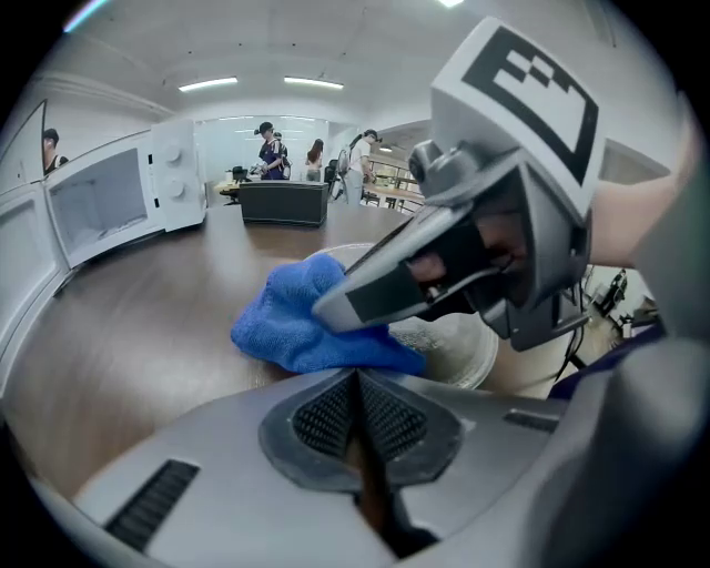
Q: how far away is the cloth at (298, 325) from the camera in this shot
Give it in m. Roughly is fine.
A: About 0.11 m from the camera.
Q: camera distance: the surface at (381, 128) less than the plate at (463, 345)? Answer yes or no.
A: no
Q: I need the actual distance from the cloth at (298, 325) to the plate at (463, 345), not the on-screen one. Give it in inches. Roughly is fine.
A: I get 6 in.
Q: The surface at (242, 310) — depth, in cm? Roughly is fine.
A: It's roughly 15 cm from the lens.
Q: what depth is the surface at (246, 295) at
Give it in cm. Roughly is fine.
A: 17 cm from the camera.
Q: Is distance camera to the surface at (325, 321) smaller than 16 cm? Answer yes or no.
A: yes
